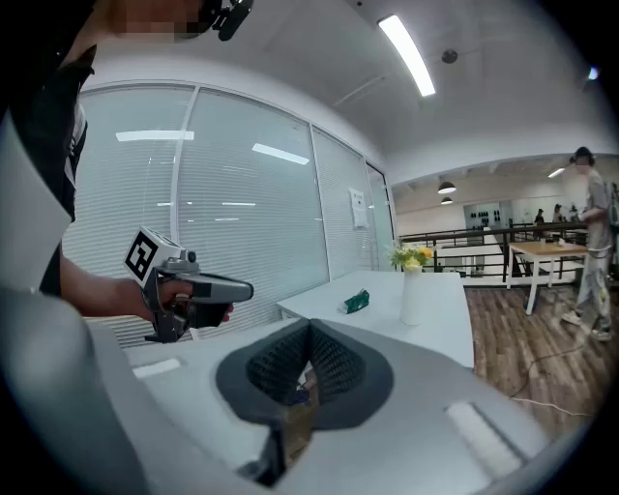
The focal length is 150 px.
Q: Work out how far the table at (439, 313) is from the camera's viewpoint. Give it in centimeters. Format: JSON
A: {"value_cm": 48.6}
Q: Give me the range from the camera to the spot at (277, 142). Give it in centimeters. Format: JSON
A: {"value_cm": 107.1}
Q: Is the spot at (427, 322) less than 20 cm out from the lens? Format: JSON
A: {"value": false}
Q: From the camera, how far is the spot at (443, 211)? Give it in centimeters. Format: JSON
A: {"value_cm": 347.5}
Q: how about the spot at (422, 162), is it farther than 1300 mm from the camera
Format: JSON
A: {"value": true}
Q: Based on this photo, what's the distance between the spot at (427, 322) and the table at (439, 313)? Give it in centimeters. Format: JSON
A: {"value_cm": 9.8}
